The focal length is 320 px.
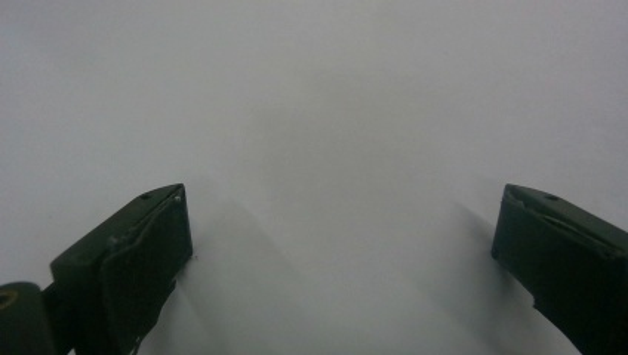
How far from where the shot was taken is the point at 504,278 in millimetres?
107

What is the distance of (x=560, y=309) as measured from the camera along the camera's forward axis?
0.069 metres

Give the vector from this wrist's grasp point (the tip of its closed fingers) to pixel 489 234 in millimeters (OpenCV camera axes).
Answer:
(53, 12, 0)

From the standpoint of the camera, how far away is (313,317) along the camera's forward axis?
102mm

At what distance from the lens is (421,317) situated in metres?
0.103

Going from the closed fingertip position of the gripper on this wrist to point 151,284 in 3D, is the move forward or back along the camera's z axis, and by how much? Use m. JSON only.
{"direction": "back", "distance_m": 0.042}

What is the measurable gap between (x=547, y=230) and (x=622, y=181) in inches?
3.18

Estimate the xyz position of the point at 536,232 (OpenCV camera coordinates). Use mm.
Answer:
(52, 13, 73)

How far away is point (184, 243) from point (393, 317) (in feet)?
0.224

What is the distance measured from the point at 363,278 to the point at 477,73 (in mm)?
102

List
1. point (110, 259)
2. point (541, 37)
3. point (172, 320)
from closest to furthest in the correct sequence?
point (110, 259) < point (172, 320) < point (541, 37)

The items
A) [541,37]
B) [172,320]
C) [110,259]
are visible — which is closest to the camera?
[110,259]

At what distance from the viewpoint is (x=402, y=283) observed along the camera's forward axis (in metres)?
0.107

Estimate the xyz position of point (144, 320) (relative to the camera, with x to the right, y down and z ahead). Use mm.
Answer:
(-36, 30, 68)

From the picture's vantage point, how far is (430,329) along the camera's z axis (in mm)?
102

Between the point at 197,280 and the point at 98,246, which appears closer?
the point at 98,246

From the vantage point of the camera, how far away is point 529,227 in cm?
7.5

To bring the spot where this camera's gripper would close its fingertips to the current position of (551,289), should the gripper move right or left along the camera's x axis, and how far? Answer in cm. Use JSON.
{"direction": "right", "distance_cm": 4.4}

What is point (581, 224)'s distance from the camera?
0.066 metres

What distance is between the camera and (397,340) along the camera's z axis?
10.0 cm

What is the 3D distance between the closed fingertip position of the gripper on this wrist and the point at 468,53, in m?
0.094

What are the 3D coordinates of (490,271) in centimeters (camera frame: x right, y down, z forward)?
(6.0, 3.2, 10.8)

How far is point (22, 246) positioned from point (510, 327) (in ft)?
0.543

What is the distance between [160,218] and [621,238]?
9.6 cm

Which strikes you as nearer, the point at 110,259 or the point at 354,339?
the point at 110,259
